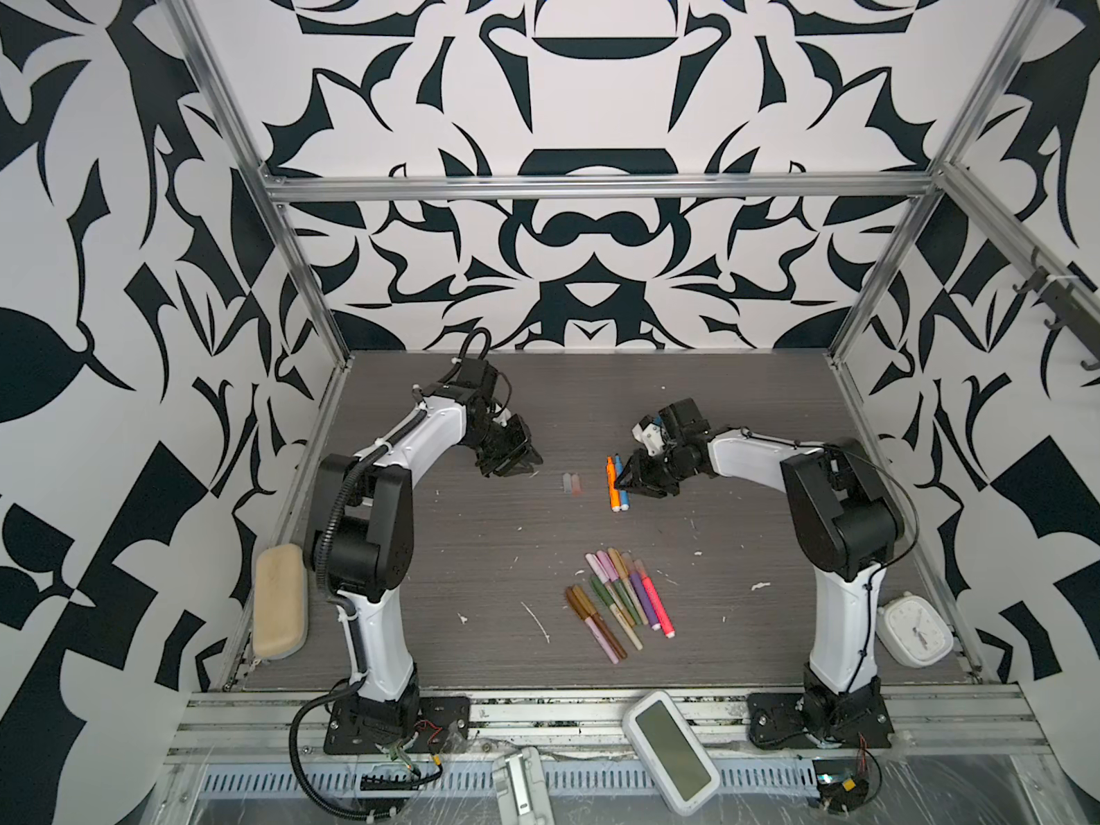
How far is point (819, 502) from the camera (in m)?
0.552
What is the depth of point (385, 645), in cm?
60.3
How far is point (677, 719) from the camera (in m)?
0.717
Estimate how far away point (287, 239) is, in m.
1.012
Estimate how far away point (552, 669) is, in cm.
80.5
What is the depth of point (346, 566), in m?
0.514
